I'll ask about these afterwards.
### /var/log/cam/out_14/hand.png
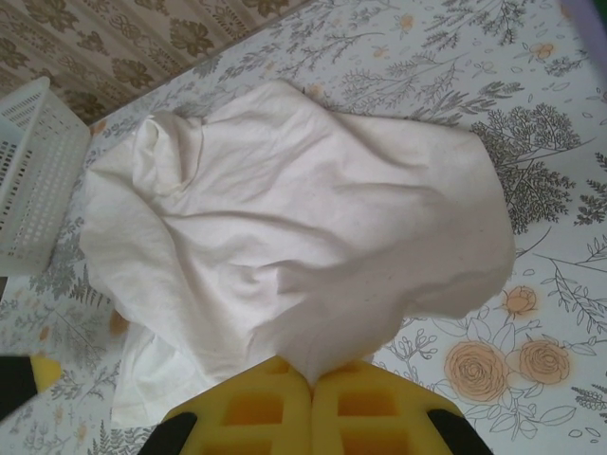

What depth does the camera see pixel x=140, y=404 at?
Pixel x=140, y=404 sits about 39.0 cm away.
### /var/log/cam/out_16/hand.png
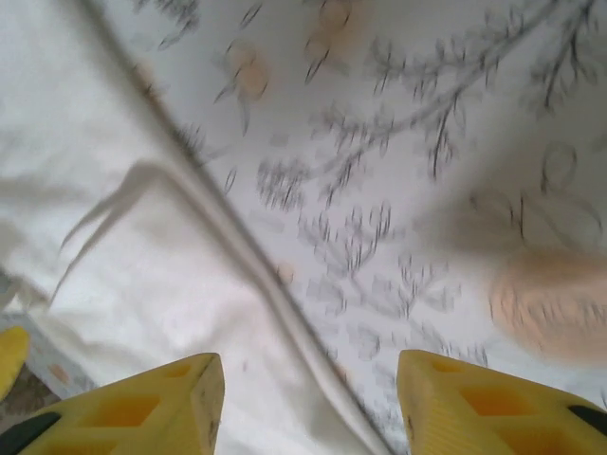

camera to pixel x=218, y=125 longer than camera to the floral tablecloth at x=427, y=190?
Yes.
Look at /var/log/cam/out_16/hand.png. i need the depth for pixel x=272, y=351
Around 16.2 cm.
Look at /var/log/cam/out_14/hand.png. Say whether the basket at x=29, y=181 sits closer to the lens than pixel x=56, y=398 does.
No.
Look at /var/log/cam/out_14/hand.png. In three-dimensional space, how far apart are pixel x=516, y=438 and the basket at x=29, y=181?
The distance is about 67.8 cm.
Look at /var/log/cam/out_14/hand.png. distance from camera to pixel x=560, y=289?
23.8 cm.
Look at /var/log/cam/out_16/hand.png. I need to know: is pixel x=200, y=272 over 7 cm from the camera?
Yes.
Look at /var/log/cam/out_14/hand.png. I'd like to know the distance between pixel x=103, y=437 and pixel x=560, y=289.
Close to 46.6 cm.
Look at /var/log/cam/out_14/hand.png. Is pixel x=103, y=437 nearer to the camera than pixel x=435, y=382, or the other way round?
It's pixel x=435, y=382.
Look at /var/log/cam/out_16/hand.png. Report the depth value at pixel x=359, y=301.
Around 12.8 cm.
